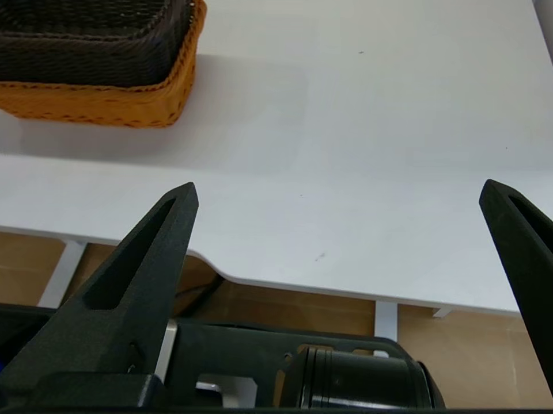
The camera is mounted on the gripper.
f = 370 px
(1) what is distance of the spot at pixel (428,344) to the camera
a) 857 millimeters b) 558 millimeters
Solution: a
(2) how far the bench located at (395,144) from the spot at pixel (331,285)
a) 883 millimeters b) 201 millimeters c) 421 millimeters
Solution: b
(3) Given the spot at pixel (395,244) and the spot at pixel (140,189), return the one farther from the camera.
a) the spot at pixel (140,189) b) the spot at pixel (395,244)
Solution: a
